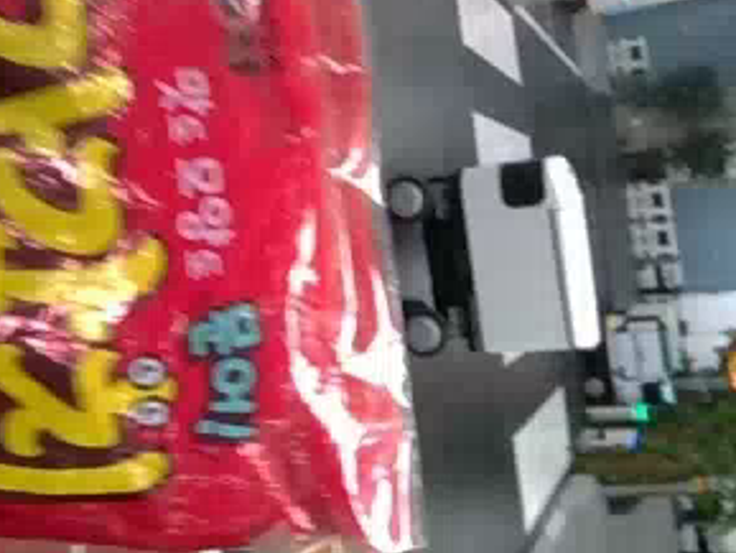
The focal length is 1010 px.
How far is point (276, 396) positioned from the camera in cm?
21.4

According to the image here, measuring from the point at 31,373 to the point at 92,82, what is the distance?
0.060 meters

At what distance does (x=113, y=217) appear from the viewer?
7.79 inches

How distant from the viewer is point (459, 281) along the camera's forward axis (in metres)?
3.951

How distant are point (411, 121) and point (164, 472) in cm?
432.7

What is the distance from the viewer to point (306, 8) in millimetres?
220

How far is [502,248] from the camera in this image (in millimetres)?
3805

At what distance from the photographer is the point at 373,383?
0.781 ft

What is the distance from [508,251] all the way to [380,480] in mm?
3596

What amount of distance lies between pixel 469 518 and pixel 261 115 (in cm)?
452.0

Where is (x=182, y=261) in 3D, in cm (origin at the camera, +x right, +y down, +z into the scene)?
(-3.8, -0.3, 20.4)

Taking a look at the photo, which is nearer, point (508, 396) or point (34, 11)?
point (34, 11)

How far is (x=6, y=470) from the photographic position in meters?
0.202

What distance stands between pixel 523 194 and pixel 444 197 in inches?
13.49

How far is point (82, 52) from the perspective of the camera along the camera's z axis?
199 millimetres

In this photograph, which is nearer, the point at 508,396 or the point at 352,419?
the point at 352,419

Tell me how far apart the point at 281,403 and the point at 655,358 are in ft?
24.497

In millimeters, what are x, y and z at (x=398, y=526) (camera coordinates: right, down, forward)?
(6, 57, 245)

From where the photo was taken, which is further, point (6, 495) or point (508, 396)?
point (508, 396)

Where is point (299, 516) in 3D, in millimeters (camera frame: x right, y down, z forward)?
(-16, 51, 224)

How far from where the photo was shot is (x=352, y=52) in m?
0.231
